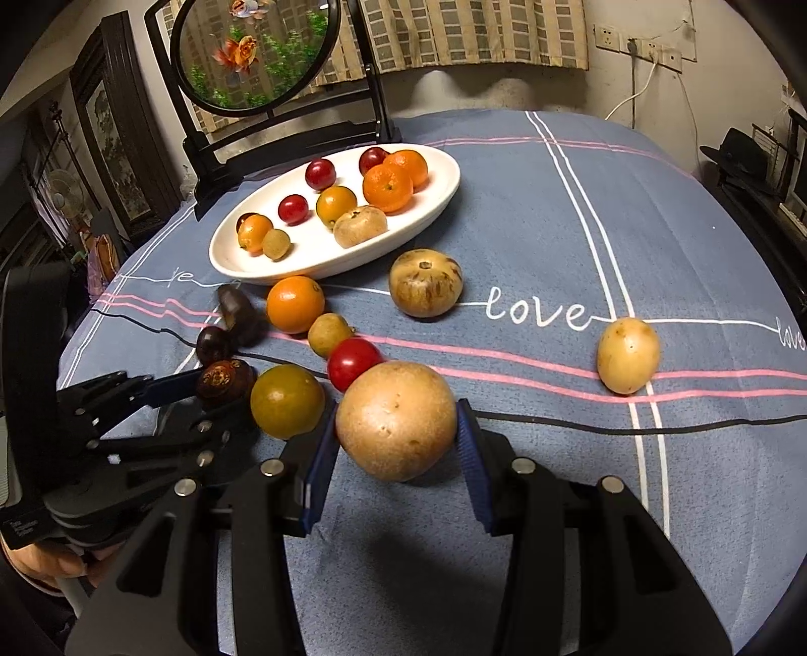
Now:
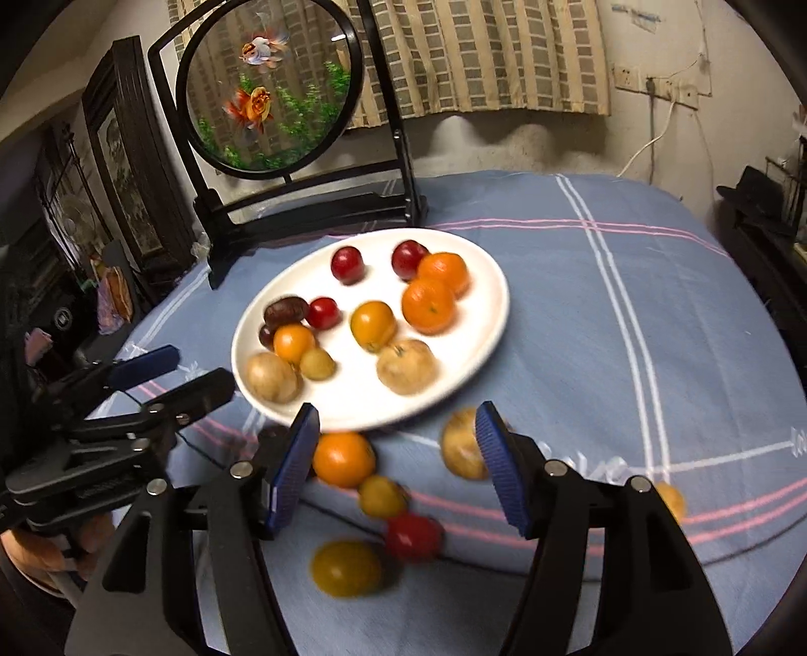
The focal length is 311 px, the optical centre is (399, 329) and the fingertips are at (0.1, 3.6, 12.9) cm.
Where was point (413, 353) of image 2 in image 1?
[365, 214]
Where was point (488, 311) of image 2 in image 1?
[442, 189]
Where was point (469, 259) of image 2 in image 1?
[429, 157]
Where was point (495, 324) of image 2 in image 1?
[446, 193]
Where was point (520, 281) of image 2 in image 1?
[479, 178]
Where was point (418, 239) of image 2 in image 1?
[385, 148]
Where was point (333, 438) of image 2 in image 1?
[283, 281]
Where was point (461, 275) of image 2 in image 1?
[420, 169]
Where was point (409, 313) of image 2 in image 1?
[368, 190]
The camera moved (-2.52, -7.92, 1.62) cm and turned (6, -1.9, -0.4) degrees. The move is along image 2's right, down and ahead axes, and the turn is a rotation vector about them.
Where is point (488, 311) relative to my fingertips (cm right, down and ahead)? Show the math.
Same point in image 1: (442, 189)
Lens distortion: too large to triangulate
Estimated depth ≈ 24.3 cm
Right of the camera ≈ 7.2 cm
Down from the camera ≈ -1.5 cm
Offset = (right, down, depth) − fingertips = (7.2, -1.5, 24.3) − (0.1, 3.6, 12.9) = (7.1, -5.1, 11.4) cm
Between the fingers? no
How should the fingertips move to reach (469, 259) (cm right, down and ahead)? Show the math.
Same point in image 1: (429, 157)
Lens distortion: too large to triangulate
Estimated depth ≈ 29.2 cm
Right of the camera ≈ 6.8 cm
Down from the camera ≈ -6.9 cm
Offset = (right, down, depth) − fingertips = (6.8, -6.9, 29.2) − (0.1, 3.6, 12.9) = (6.7, -10.5, 16.3) cm
Between the fingers? no
